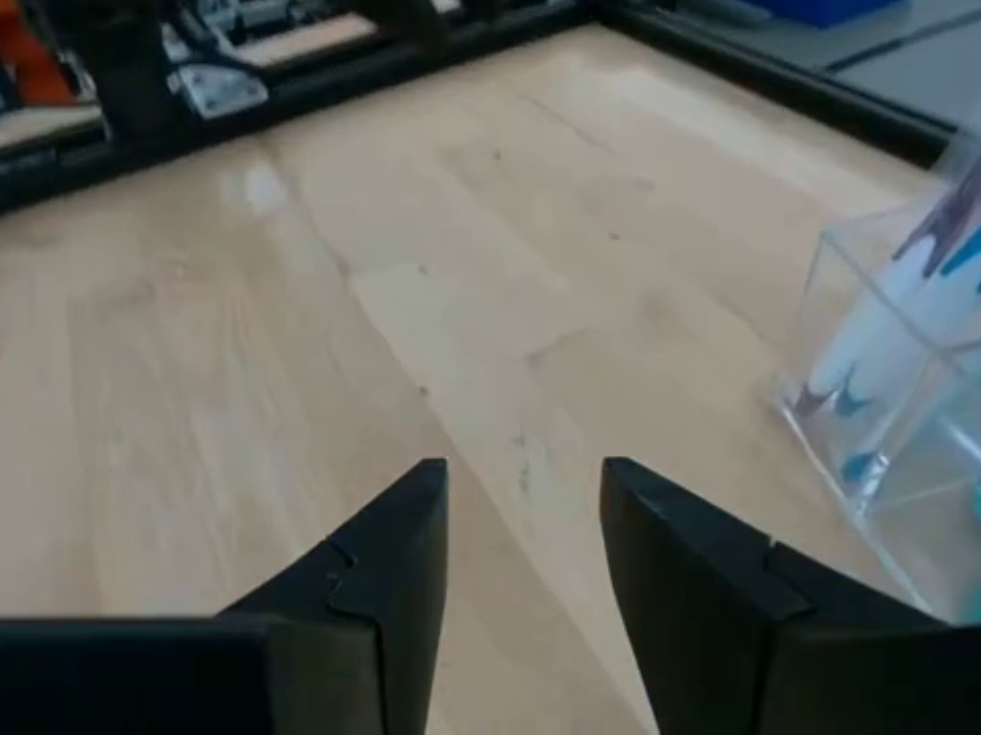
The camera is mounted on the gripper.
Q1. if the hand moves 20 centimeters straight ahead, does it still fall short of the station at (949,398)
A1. no

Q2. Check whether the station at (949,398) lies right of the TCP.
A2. yes

